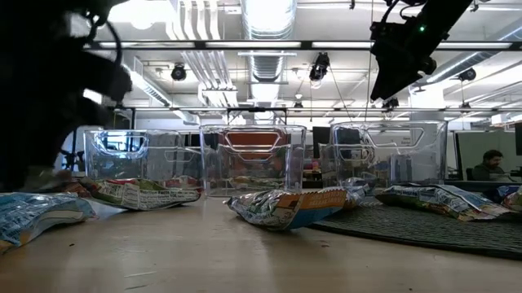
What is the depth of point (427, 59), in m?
0.455
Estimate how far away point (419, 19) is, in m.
0.430
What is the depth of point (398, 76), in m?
0.446
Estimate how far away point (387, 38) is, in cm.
46.9
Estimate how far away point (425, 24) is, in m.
0.423
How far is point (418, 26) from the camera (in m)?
0.431
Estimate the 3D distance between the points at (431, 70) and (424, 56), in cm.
8.6
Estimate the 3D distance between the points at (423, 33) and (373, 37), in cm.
8.2
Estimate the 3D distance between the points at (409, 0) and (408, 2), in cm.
0.5
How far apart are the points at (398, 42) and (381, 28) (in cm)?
3.8
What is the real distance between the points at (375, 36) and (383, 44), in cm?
8.6
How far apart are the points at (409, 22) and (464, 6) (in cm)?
7.5
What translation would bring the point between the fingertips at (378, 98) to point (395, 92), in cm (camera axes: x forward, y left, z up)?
-0.2, -3.3, 1.2
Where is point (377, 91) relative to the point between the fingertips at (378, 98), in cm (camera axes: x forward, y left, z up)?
-3.2, 1.6, 0.8
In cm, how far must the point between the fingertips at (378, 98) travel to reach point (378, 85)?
4.5
